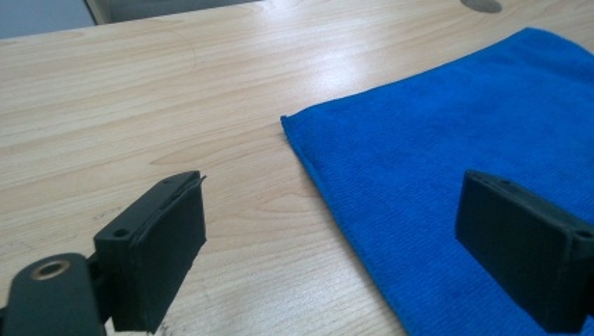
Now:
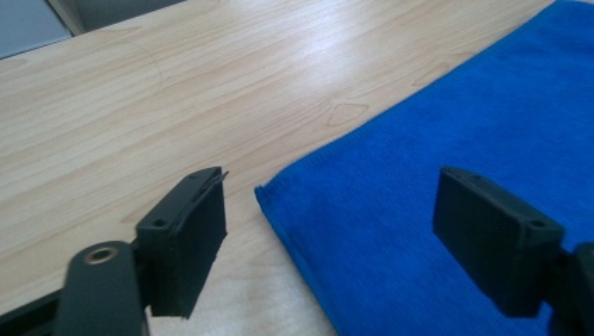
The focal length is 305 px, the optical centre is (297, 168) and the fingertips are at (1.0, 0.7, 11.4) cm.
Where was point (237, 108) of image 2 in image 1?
[258, 92]
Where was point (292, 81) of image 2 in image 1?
[306, 79]
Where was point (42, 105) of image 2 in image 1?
[93, 69]
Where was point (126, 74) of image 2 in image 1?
[167, 55]
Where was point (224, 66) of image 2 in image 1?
[251, 59]
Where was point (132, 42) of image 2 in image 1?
[175, 31]
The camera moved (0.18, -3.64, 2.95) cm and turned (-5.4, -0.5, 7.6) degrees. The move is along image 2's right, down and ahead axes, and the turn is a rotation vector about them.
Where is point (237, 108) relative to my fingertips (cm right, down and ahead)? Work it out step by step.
In image 1: (258, 92)
Lens distortion: small
Corrected for the turn = (258, 92) rotated by (5.4, 0.5, -7.6) degrees = (248, 67)
Shift in y = 67 - 108 = -41 px
Pixels from centre = 67 - 168 = -101 px
Depth = (focal length * move down - pixels from centre * move ahead) / shift = (305 * (-3.64) - (-101) * 2.95) / (-41) = (-1110.2 - (-297.95)) / (-41) = -812.25 / (-41) = 19.8 cm
Right of the camera = (x - centre x) * depth / focal length = (237 - 297) * 19.8 / 305 = -3.9 cm
Down from the camera = (y - centre y) * depth / focal length = (108 - 168) * 19.8 / 305 = -3.9 cm
Offset = (right, down, depth) - fingertips = (-3.9, -3.9, 19.8) - (1.0, 0.7, 11.4) = (-4.9, -4.6, 8.4) cm
Would the fingertips close on that exact spot? no
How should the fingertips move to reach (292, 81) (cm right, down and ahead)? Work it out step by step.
In image 1: (306, 79)
Lens distortion: small
Corrected for the turn = (306, 79) rotated by (5.4, 0.5, -7.6) degrees = (295, 46)
Shift in y = 46 - 81 = -35 px
Pixels from centre = 46 - 168 = -122 px
Depth = (focal length * move down - pixels from centre * move ahead) / shift = (305 * (-3.64) - (-122) * 2.95) / (-35) = (-1110.2 - (-359.9)) / (-35) = -750.3 / (-35) = 21.4 cm
Right of the camera = (x - centre x) * depth / focal length = (292 - 297) * 21.4 / 305 = -0.4 cm
Down from the camera = (y - centre y) * depth / focal length = (81 - 168) * 21.4 / 305 = -6.1 cm
Offset = (right, down, depth) - fingertips = (-0.4, -6.1, 21.4) - (1.0, 0.7, 11.4) = (-1.4, -6.8, 10.0) cm
Would the fingertips close on that exact spot? no
